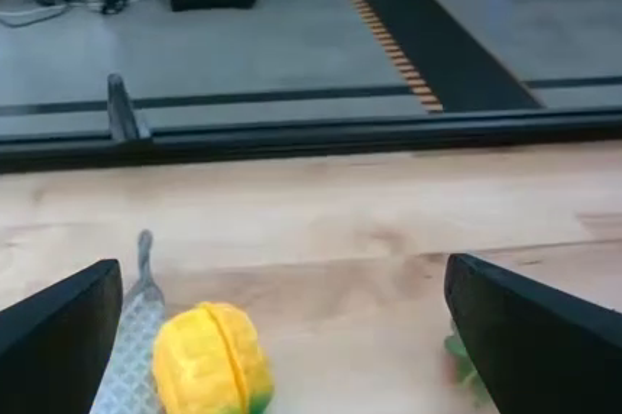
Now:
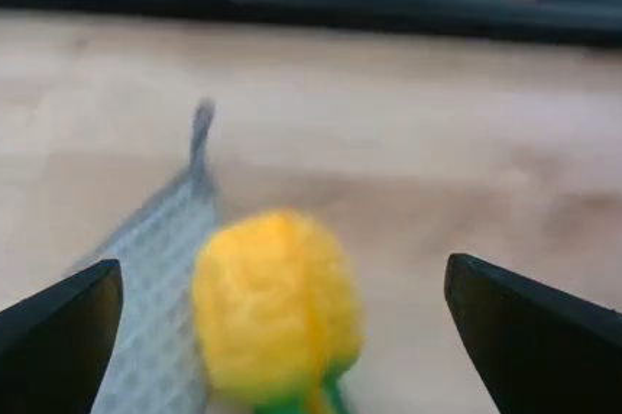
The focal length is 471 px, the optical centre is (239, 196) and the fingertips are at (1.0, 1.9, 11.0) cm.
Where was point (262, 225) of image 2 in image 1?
[193, 313]
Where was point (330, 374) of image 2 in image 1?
[253, 407]
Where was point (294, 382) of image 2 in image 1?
out of view
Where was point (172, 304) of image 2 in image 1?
[140, 383]
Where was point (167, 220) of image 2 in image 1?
[127, 324]
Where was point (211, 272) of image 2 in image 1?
[163, 352]
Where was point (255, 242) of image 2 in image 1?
[189, 326]
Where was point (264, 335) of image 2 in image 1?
[204, 388]
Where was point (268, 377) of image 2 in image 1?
out of view
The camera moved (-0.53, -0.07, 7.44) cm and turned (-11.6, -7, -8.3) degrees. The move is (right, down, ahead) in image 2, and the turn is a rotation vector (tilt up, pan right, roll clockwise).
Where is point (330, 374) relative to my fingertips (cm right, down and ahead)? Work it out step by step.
In image 1: (253, 407)
Lens distortion: small
Corrected for the turn = (253, 407) rotated by (11.6, 7, 8.3) degrees = (286, 306)
Shift in y = 306 − 374 = -68 px
Pixels from centre = 306 − 196 = 110 px
Depth = (focal length × move down − pixels from centre × move ahead) ÷ shift = (471 × (-0.07) − 110 × 7.44) ÷ (-68) = (-32.97 − 818.4) ÷ (-68) = -851.37 ÷ (-68) = 12.5 cm
Right of the camera = (x − centre x) × depth ÷ focal length = (330 − 239) × 12.5 ÷ 471 = 2.4 cm
Down from the camera = (y − centre y) × depth ÷ focal length = (374 − 196) × 12.5 ÷ 471 = 4.7 cm
From the fingertips = (right, down, depth) − fingertips = (2.4, 4.7, 12.5) − (1.0, 1.9, 11.0) = (1.4, 2.8, 1.5) cm
Would the fingertips close on that exact spot? no
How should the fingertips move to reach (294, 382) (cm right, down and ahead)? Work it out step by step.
In image 1: out of view, so can't triangulate
Depth ≈ 12.3 cm
Right of the camera = (x − centre x) × depth ÷ focal length = (294 − 239) × 12.3 ÷ 471 = 1.4 cm
Down from the camera = (y − centre y) × depth ÷ focal length = (382 − 196) × 12.3 ÷ 471 = 4.9 cm
From the fingertips = (right, down, depth) − fingertips = (1.4, 4.9, 12.3) − (1.0, 1.9, 11.0) = (0.4, 3.0, 1.3) cm
Would the fingertips close on that exact spot? no
